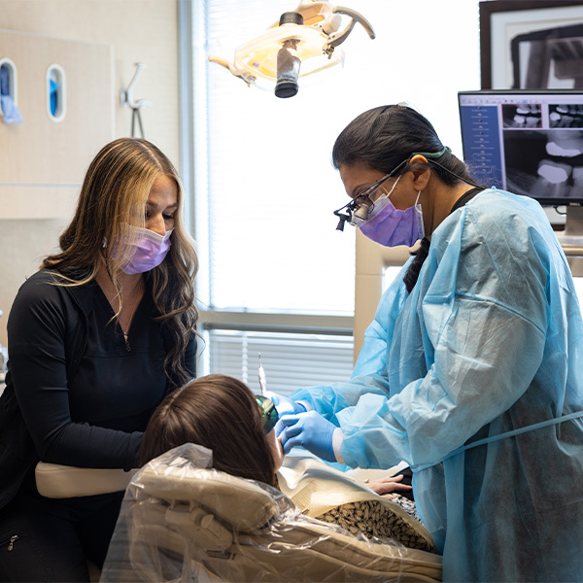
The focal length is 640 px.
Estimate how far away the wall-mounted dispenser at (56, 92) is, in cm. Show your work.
Opposite edges: (55, 64), (57, 121)
Actual size ≈ 21.7 cm
Size in pixels = √((57 − 55)² + (121 − 64)²) = 57 px
Distance = focal length × actual size ÷ size in pixels = 640 × 21.7 ÷ 57 = 243.6 cm
